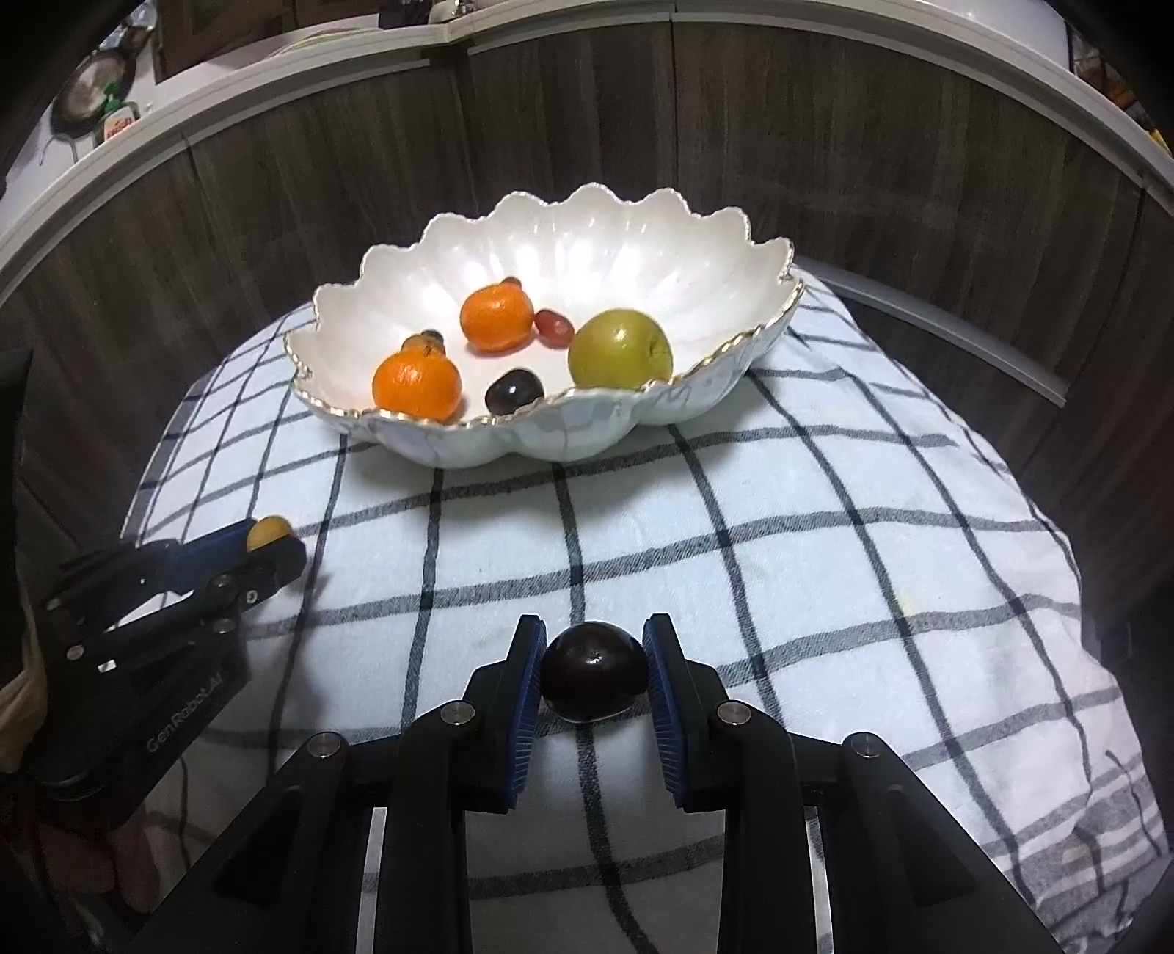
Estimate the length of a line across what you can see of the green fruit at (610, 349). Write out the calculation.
Physical size ≈ 4.7 cm
Endpoints: (568, 349), (671, 349)
Size in pixels = 671 - 568 = 103 px
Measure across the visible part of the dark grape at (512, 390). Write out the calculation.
Physical size ≈ 2.8 cm
Endpoints: (485, 405), (538, 378)
Size in pixels = √((538 - 485)² + (405 - 378)²) = 59 px
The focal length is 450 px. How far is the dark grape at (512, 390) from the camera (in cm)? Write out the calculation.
Distance = focal length × physical size / size in pixels = 450 × 2.8 / 59 = 21.4 cm
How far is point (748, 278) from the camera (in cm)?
23.2
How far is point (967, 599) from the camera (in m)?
0.139
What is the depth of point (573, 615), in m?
0.161
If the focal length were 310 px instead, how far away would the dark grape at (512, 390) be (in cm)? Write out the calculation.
Distance = focal length × physical size / size in pixels = 310 × 2.8 / 59 = 14.7 cm
